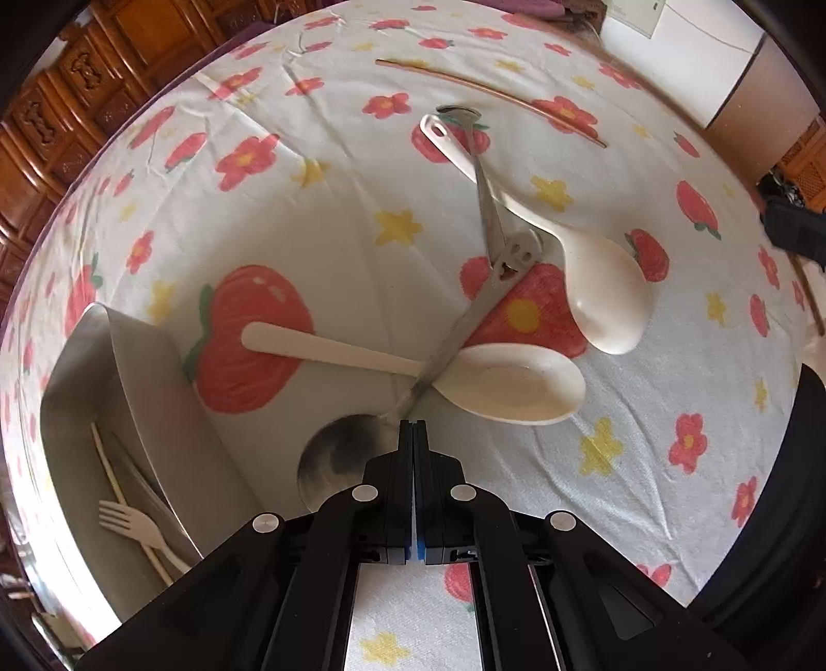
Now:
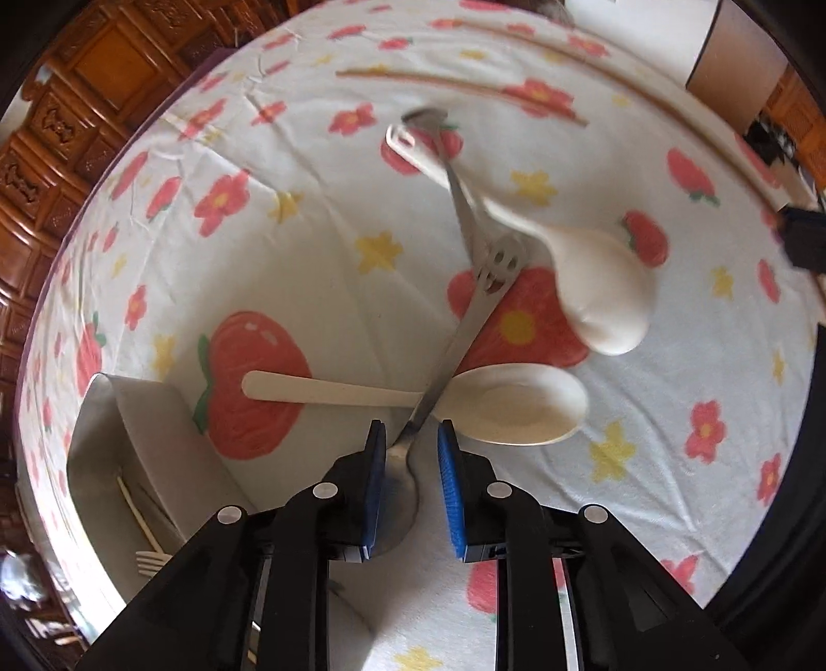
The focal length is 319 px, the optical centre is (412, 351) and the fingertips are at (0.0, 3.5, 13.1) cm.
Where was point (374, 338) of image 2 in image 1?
[384, 305]
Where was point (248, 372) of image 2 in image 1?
[250, 323]
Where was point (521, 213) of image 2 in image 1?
[539, 213]
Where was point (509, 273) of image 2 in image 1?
[523, 264]
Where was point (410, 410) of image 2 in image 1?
[412, 378]
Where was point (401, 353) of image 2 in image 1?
[409, 323]
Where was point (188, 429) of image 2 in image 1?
[177, 377]
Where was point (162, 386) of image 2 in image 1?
[156, 331]
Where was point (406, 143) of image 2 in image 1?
[438, 133]
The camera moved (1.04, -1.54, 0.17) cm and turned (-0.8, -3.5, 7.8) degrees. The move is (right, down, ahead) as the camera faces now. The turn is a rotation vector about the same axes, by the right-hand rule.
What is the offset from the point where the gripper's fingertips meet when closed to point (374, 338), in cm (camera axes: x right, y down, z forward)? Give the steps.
In image 1: (384, 305)
Lens distortion: small
With the camera's turn undone = (384, 305) rotated by (0.8, 3.5, -7.8) degrees = (397, 304)
Shift in y = 304 − 338 = -34 px
Pixels from centre = 304 − 351 = -47 px
Depth = (focal length × move down − pixels from centre × move ahead) / shift = (319 × (-1.54) − (-47) × 0.17) / (-34) = (-491.26 − (-7.99)) / (-34) = -483.27 / (-34) = 14.2 cm
Right of the camera = (x − centre x) × depth / focal length = (374 − 412) × 14.2 / 319 = -1.7 cm
Down from the camera = (y − centre y) × depth / focal length = (338 − 351) × 14.2 / 319 = -0.6 cm
From the fingertips = (right, down, depth) − fingertips = (-1.7, -0.6, 14.2) − (0.0, 3.5, 13.1) = (-1.7, -4.1, 1.1) cm
Between the fingers? no
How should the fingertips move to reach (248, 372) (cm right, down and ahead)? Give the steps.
In image 1: (250, 323)
Lens distortion: too large to triangulate
Depth ≈ 14.4 cm
Right of the camera ≈ -8.2 cm
Down from the camera ≈ 1.0 cm
From the fingertips = (right, down, depth) − fingertips = (-8.2, 1.0, 14.4) − (0.0, 3.5, 13.1) = (-8.2, -2.5, 1.3) cm
Between the fingers? no
